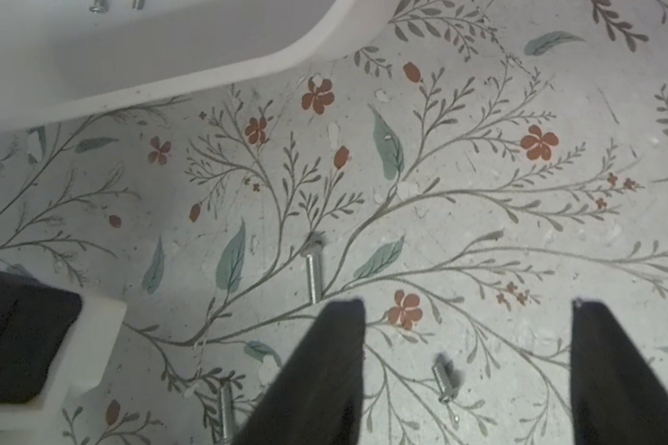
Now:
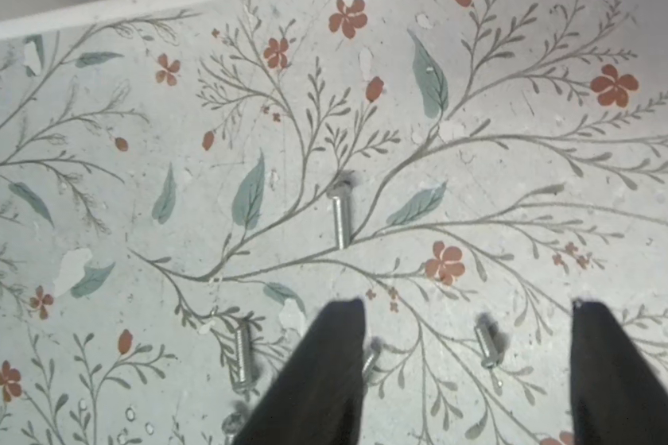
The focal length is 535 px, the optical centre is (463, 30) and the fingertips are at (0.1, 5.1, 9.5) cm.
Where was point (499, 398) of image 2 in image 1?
[457, 433]
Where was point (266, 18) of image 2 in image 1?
[247, 100]
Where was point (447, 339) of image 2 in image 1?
[408, 381]
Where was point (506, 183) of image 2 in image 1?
[454, 233]
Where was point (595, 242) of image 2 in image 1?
[531, 280]
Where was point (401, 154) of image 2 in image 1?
[365, 213]
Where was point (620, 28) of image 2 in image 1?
[541, 94]
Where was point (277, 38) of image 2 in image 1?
[256, 117]
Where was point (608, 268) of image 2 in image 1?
[543, 302]
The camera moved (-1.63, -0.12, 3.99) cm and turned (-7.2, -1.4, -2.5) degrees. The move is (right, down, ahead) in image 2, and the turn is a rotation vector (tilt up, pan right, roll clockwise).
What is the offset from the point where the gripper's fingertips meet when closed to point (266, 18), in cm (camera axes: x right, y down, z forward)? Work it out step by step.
Same point in image 1: (247, 100)
Lens distortion: small
With the camera's turn undone = (247, 100) rotated by (7.2, 1.4, 2.5) degrees = (262, 23)
Shift in y = 23 − 18 = 5 px, too small to triangulate
Estimated depth ≈ 22.7 cm
Right of the camera = (x − centre x) × depth ÷ focal length = (266 − 463) × 22.7 ÷ 535 = -8.4 cm
Down from the camera = (y − centre y) × depth ÷ focal length = (18 − 30) × 22.7 ÷ 535 = -0.5 cm
Offset = (right, down, depth) − fingertips = (-8.4, -0.5, 22.7) − (0.1, 5.1, 9.5) = (-8.5, -5.6, 13.2) cm
Would closing now pinch that exact spot? no
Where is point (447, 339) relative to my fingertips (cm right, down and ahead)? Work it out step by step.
Same point in image 1: (408, 381)
Lens distortion: small, but non-square pixels can throw off triangulation
Estimated depth ≈ 20.2 cm
Right of the camera ≈ -0.6 cm
Down from the camera ≈ 10.9 cm
Offset = (right, down, depth) − fingertips = (-0.6, 10.9, 20.2) − (0.1, 5.1, 9.5) = (-0.7, 5.8, 10.7) cm
Would closing now pinch that exact spot? no
